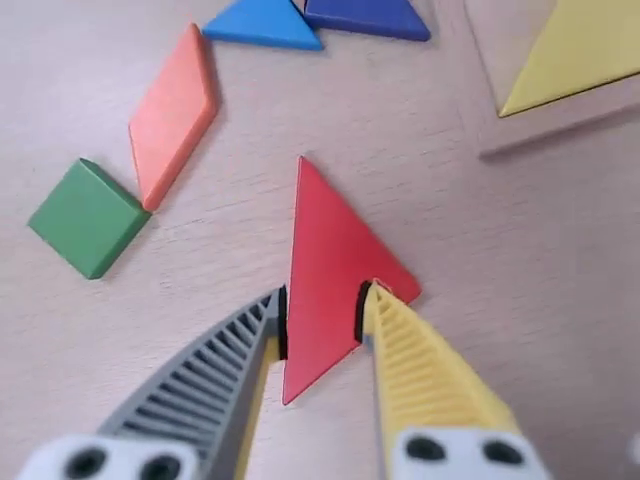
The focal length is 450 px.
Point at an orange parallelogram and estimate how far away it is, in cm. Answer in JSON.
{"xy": [171, 110], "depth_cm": 17.7}
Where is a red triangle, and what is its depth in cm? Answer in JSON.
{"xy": [331, 260], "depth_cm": 17.2}
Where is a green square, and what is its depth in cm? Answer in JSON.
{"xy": [88, 217], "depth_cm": 17.9}
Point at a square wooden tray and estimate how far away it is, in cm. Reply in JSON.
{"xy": [521, 135], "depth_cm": 16.2}
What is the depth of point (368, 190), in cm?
17.5
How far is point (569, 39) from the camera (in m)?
0.159
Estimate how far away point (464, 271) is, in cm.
17.1
